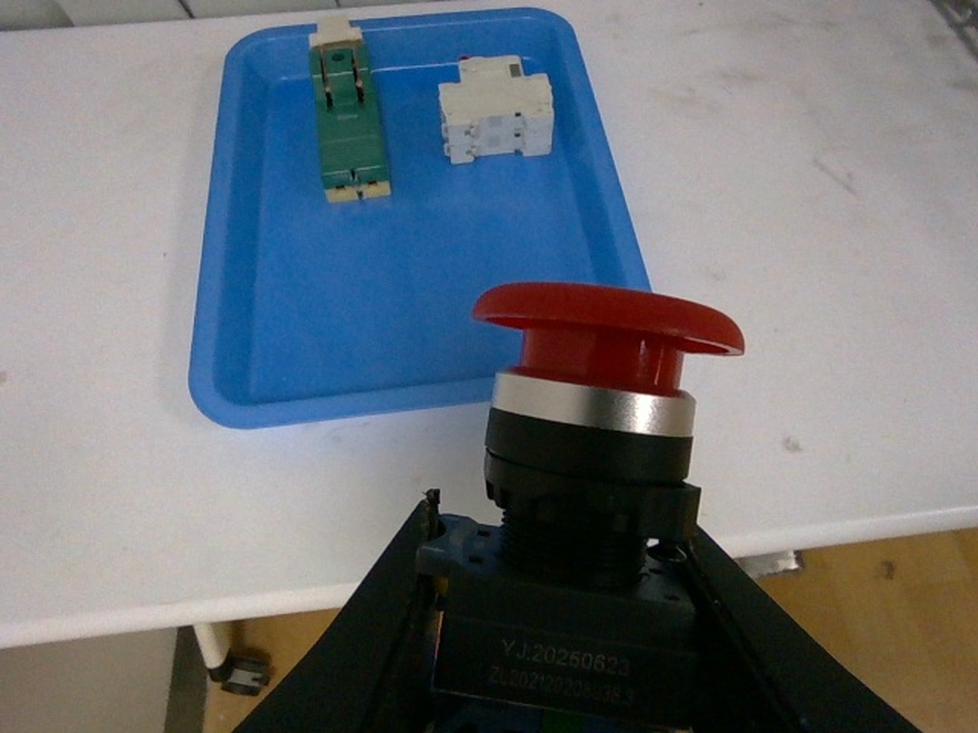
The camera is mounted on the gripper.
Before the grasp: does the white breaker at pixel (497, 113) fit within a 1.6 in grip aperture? Nope.
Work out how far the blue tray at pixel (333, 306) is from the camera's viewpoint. It's roughly 38.4 cm from the lens.
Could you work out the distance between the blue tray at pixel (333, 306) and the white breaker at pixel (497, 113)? approx 16.8 cm
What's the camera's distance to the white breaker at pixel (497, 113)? Estimated at 40.6 cm.
